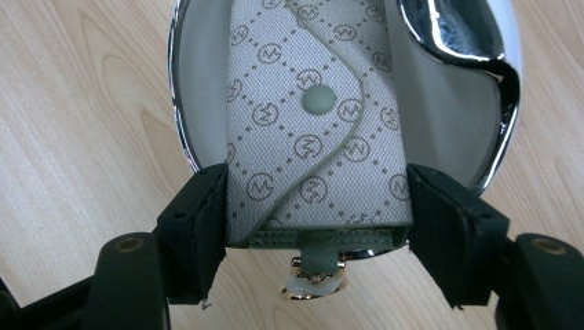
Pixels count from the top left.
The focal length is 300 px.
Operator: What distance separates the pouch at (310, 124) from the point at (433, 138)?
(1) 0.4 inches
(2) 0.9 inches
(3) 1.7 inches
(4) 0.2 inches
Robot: (3)
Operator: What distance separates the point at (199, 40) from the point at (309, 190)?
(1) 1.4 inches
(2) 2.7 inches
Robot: (2)
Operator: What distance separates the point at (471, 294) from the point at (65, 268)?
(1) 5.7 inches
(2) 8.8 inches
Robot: (2)
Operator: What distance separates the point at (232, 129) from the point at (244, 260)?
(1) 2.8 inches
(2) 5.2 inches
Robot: (2)
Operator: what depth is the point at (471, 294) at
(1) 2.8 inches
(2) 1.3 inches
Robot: (1)
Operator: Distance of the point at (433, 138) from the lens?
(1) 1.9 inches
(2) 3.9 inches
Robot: (2)
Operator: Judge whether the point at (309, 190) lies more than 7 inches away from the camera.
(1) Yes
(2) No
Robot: (2)
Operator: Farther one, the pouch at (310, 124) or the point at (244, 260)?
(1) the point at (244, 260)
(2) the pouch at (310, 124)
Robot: (1)
